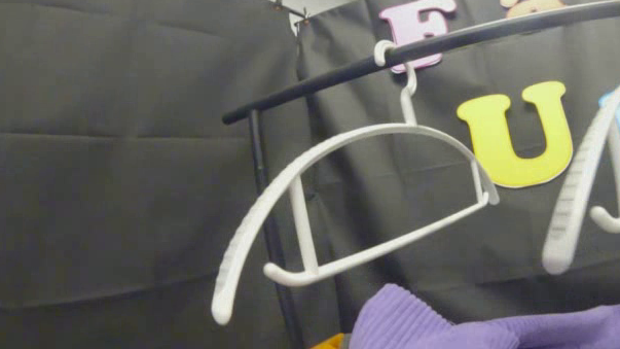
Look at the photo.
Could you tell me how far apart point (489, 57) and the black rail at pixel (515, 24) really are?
roughly 31.4 inches
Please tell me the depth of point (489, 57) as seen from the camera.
roughly 33.6 inches
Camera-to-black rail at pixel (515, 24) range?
roughly 8.3 inches
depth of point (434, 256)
roughly 33.1 inches
